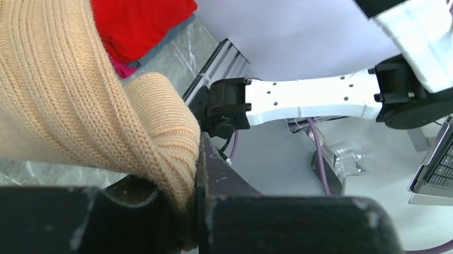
claw tip to the tan sock distance ... 8 cm
